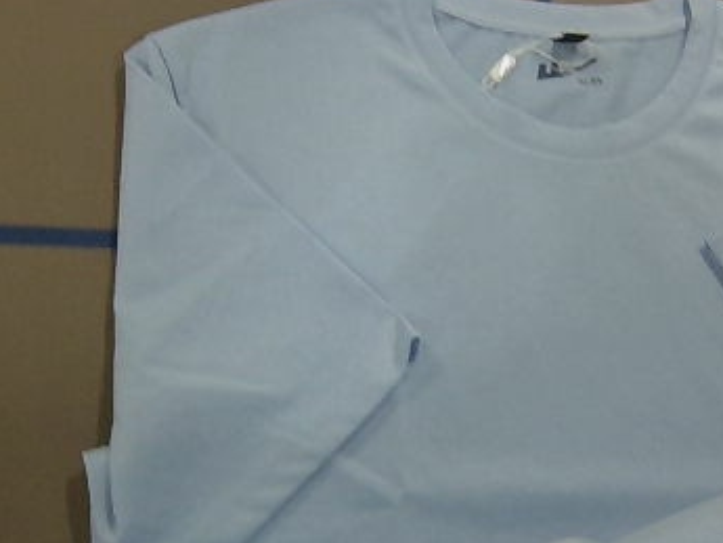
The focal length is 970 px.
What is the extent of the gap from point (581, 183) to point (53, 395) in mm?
294

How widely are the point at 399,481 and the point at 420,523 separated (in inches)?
0.84

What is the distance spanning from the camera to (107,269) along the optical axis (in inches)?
18.34

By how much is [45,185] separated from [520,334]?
0.247 m

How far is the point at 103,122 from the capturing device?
492mm

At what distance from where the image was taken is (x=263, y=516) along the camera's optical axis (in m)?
0.437

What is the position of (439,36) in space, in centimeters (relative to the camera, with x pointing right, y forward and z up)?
(4.3, 54.7, 13.1)

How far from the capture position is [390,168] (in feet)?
1.675

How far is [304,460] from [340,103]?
19.0 cm

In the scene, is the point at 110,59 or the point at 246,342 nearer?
the point at 246,342

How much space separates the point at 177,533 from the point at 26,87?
0.774 ft

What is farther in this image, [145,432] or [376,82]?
[376,82]

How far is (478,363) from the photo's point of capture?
1.585ft

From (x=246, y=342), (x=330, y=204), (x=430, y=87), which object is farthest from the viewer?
(x=430, y=87)

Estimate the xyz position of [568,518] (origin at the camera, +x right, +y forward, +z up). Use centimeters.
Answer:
(9.9, 46.5, -11.8)

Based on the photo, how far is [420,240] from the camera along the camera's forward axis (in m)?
0.500

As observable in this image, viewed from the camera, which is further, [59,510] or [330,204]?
[330,204]

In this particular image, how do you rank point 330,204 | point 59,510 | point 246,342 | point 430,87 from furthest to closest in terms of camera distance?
point 430,87 > point 330,204 > point 246,342 > point 59,510

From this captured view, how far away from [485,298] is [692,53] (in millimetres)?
211

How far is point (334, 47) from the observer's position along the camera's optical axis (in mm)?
532

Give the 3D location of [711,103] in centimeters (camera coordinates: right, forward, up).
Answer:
(20.1, 56.9, 9.6)

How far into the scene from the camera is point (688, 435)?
49.2 centimetres

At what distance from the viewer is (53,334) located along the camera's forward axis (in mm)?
449
